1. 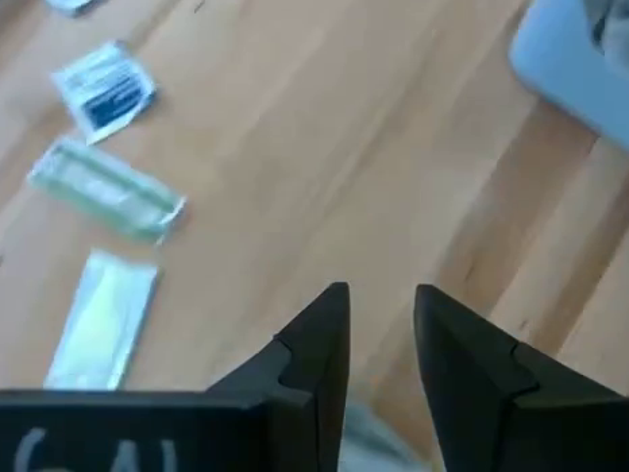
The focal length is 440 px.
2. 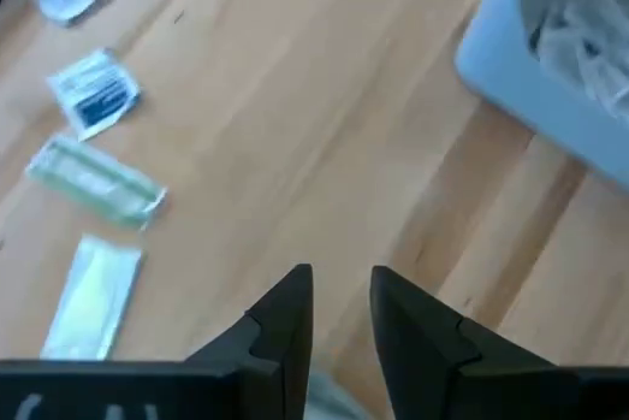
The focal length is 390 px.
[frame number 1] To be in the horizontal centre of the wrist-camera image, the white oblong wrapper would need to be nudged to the right.
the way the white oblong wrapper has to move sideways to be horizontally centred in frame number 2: right.
